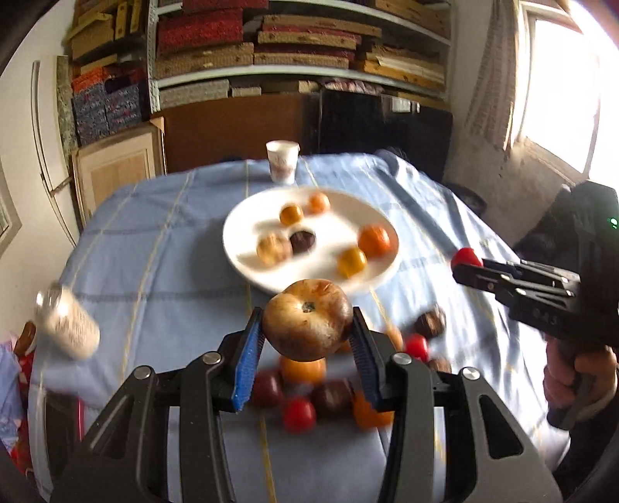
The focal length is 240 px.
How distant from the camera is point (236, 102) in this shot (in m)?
1.04

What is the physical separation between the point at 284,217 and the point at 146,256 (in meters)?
0.24

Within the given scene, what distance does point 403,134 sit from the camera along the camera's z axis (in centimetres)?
126.5

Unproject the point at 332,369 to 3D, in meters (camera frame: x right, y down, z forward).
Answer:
(0.026, 0.116, 0.221)

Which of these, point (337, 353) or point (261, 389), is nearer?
point (261, 389)

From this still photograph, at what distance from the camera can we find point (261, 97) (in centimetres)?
106.0

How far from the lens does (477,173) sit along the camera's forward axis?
4.162 feet

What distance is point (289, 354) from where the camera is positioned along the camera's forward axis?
101 millimetres

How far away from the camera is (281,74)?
3.552 ft

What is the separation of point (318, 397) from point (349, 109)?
1.33 meters

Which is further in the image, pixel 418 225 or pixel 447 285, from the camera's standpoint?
pixel 418 225

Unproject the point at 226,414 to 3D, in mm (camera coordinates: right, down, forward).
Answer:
(-75, 149, 177)

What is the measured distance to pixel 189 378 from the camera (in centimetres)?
6.1

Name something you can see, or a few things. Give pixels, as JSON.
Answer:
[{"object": "white plate", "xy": [248, 267]}]

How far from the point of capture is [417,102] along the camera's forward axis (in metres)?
1.16

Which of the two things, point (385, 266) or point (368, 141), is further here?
point (368, 141)

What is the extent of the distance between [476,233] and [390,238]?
0.24m

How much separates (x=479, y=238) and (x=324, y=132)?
1.05m
